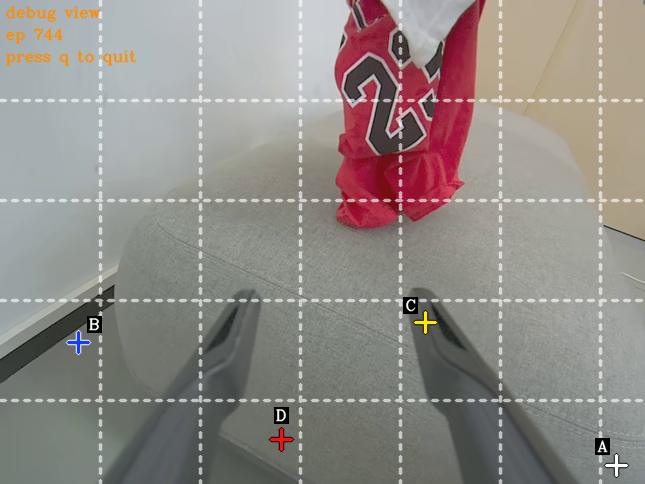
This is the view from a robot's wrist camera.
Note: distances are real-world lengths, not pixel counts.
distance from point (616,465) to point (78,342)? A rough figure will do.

About 71 cm.

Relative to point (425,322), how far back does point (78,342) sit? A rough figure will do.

Close to 50 cm.

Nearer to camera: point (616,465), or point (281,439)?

Point (616,465) sits closer.

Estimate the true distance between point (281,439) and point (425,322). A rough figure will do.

They're about 33 cm apart.

